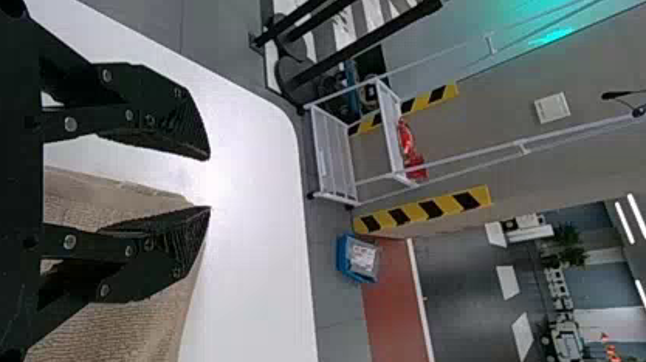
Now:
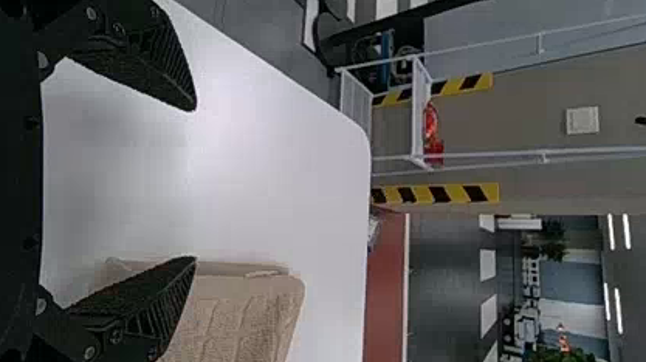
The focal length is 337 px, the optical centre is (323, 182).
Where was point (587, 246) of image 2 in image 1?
[607, 245]
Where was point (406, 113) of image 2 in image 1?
[381, 135]
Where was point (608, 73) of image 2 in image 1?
[563, 59]
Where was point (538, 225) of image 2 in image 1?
[549, 231]
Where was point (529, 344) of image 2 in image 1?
[575, 361]
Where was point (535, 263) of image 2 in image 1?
[558, 273]
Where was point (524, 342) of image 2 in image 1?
[570, 361]
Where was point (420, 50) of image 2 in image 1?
[382, 74]
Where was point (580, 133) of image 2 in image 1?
[553, 120]
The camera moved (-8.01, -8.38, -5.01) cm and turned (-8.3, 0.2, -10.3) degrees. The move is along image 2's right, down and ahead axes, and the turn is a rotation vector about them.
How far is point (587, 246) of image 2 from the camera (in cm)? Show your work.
Same point in image 1: (607, 245)
Lens distortion: small
Without the rotation = (607, 245) rotated by (8.3, -0.2, 10.3) degrees = (586, 244)
Parallax in y = 244 - 246 = -2 px, too small to triangulate
Depth: about 1161.4 cm
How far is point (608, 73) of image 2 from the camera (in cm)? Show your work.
Same point in image 1: (563, 59)
Lens distortion: small
Without the rotation = (563, 59) rotated by (8.3, -0.2, 10.3) degrees = (598, 50)
Parallax in y = 50 - 73 = -23 px
Pixels from centre = 50 - 182 = -132 px
Depth = (focal length * move down - pixels from centre * move ahead) / parallax = (337 * (-8.38) - (-132) * (-5.01)) / (-23) = (-2824.06 - 661.32) / (-23) = -3485.38 / (-23) = 151.5 cm
